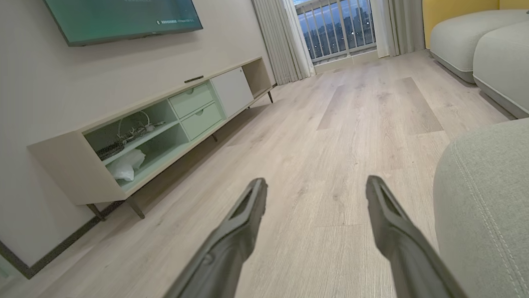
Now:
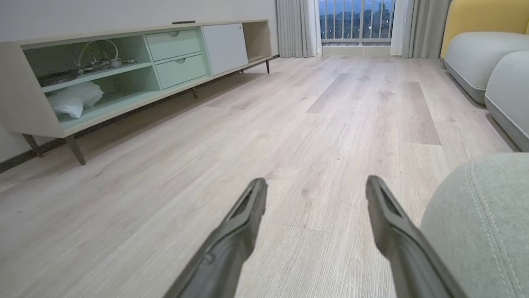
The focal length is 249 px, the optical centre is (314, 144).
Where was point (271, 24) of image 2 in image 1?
[265, 58]
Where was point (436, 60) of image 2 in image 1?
[422, 52]
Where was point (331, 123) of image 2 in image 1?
[342, 134]
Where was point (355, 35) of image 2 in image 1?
[342, 48]
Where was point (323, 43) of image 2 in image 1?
[314, 62]
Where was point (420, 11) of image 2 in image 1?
[396, 11]
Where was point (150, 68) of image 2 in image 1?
[178, 125]
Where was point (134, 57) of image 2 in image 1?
[162, 119]
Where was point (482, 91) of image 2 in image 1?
[470, 72]
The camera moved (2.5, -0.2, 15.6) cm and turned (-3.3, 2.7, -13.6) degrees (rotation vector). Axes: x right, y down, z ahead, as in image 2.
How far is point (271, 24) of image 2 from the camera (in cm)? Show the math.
Match in image 1: (265, 58)
Lens distortion: small
With the camera's turn undone = (265, 58) rotated by (3.3, -2.7, 13.6) degrees = (276, 30)
Parallax in y = 30 - 24 = 6 px, too small to triangulate
Estimated depth: about 311.2 cm
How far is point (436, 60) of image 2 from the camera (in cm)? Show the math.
Match in image 1: (422, 52)
Lens distortion: small
With the camera's turn undone = (422, 52) rotated by (3.3, -2.7, 13.6) degrees = (431, 64)
Parallax in x = 431 - 436 = -5 px, too small to triangulate
Estimated depth: about 277.0 cm
